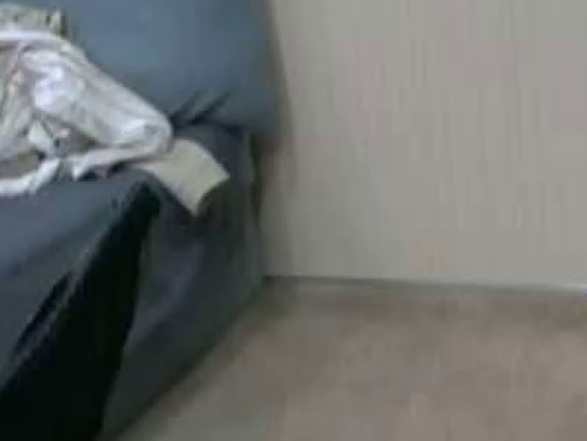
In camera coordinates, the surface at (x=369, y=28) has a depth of 4ft.
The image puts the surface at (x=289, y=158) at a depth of 4ft.
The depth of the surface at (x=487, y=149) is 4ft.
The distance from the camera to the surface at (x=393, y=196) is 4ft.
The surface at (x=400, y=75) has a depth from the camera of 4ft.
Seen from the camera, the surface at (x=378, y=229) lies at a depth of 4ft.
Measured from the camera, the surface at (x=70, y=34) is 4ft away.
